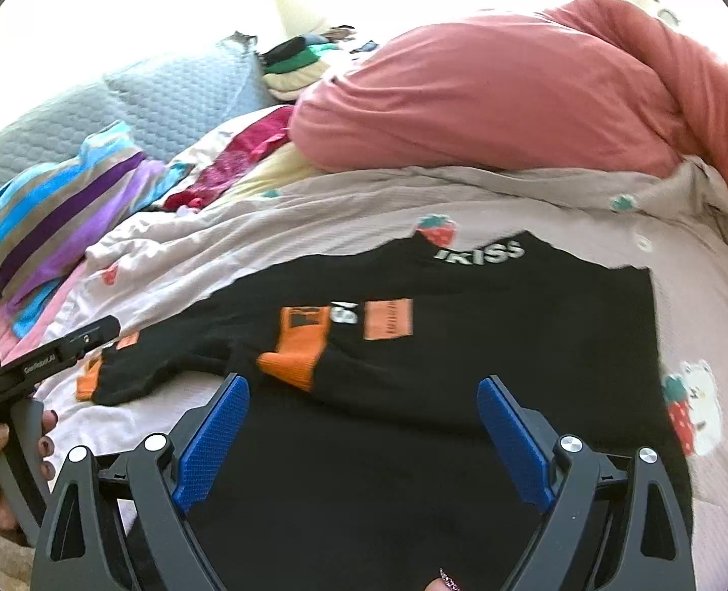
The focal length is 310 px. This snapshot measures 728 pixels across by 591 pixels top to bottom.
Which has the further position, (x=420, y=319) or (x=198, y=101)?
(x=198, y=101)

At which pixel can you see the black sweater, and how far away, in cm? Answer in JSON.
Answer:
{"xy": [417, 358], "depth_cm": 24.3}

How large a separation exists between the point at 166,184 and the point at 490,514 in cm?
92.8

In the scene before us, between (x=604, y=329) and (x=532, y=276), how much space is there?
89 mm

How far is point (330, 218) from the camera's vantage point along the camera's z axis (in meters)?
0.434

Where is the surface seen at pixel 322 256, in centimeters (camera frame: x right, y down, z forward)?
(-4.9, -4.7, 36.6)

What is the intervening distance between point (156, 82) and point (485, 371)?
4.717 feet

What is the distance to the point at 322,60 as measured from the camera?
54.17 inches

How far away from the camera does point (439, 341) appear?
0.249 metres

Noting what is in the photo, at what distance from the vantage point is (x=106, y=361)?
325 mm

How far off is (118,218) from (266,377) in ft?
2.058

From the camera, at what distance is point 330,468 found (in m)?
0.188

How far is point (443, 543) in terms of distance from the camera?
13.7cm

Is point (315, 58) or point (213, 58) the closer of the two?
point (213, 58)

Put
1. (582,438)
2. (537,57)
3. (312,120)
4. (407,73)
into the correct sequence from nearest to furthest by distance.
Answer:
(582,438), (537,57), (407,73), (312,120)

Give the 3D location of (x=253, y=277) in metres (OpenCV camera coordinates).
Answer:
(-0.135, -0.022, 0.362)

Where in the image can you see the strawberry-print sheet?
(695, 287)

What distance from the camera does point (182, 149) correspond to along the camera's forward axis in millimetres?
973

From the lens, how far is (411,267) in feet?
1.047
